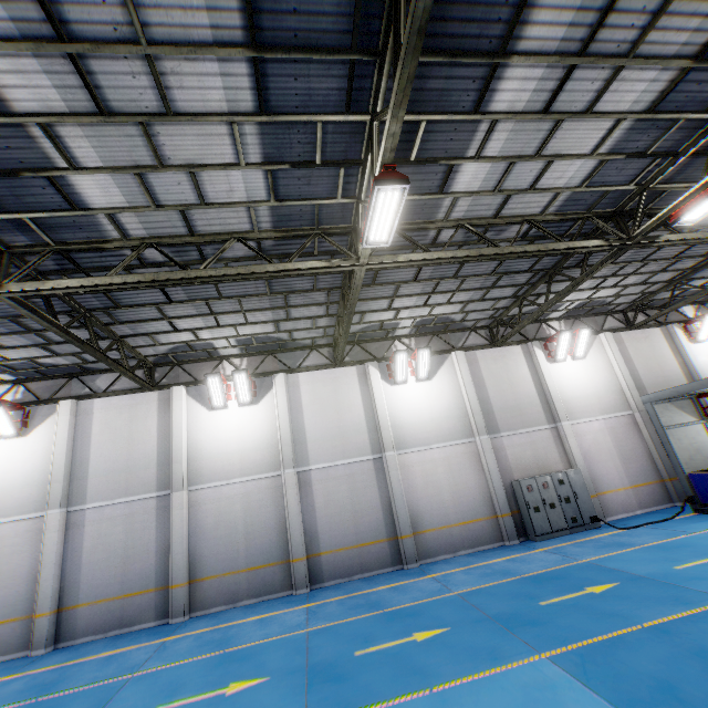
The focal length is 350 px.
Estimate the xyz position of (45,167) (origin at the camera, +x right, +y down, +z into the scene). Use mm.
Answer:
(-5307, -3211, 6098)

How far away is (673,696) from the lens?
4.56m

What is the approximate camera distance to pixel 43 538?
11898 millimetres

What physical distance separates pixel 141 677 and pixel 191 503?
5.42 meters

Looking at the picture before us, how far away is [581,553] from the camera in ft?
36.0

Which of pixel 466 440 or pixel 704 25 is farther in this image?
pixel 466 440

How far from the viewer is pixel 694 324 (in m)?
18.5

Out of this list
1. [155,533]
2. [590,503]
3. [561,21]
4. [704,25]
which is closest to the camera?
[561,21]

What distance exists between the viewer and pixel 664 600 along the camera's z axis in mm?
7109

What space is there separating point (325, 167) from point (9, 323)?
1029cm

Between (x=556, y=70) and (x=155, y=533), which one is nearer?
(x=556, y=70)

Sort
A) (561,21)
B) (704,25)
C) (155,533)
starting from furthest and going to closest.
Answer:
(155,533) → (704,25) → (561,21)

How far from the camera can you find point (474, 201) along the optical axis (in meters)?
8.77

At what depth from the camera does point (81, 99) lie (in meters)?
5.22

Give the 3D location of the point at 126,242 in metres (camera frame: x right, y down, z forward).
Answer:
(-5.07, -2.48, 7.89)

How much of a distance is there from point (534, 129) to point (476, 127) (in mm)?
1308

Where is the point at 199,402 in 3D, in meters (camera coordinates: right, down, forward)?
(-6.22, 1.94, 14.26)

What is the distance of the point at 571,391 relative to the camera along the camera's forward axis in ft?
53.8

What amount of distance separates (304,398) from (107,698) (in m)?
9.63

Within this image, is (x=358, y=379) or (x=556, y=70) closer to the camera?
(x=556, y=70)

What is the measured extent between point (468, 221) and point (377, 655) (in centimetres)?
1003

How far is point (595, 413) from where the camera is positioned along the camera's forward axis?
16141mm

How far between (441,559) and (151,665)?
31.0ft
